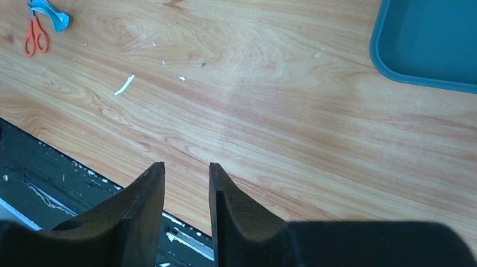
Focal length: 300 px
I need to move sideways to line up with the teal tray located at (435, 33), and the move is 16.1cm to the right.
